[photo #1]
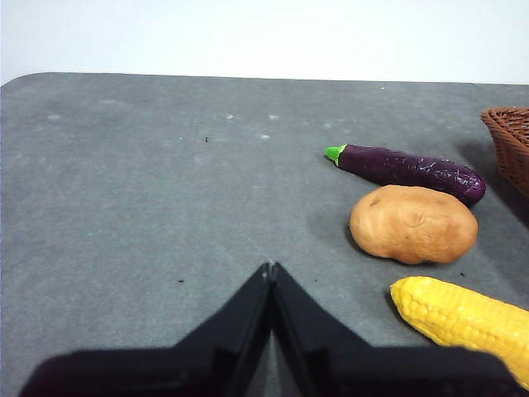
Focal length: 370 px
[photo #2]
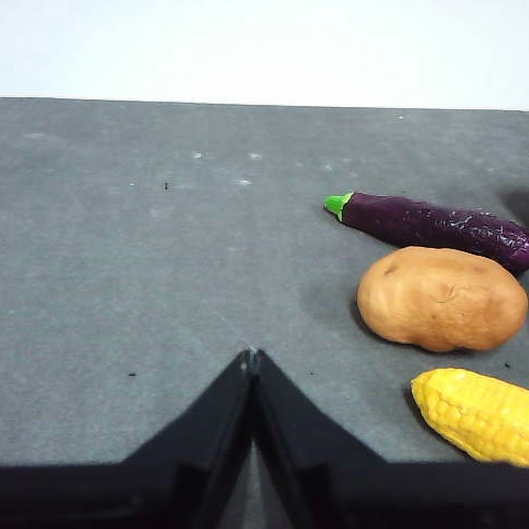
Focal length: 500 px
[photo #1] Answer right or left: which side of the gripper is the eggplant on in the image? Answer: Right
